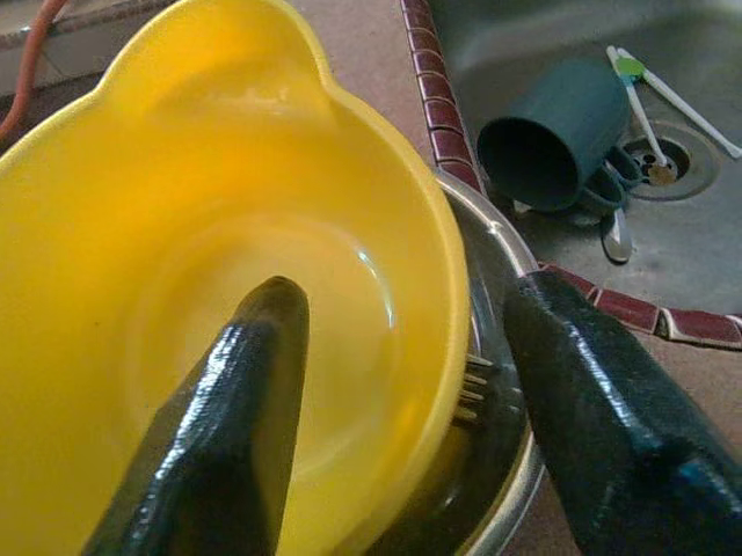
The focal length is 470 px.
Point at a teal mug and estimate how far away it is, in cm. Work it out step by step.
Position in the image: (570, 170)
Opposite edges: (544, 75), (566, 208)
Span in pixels = sqrt((566 - 544)^2 + (208 - 75)^2) = 135 px
Real span: about 9.4 cm
Distance = focal length * real span / span in pixels = 470 * 9.4 / 135 = 32.7 cm
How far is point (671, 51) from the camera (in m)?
0.41
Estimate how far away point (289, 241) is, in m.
0.14
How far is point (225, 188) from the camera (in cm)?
14.3
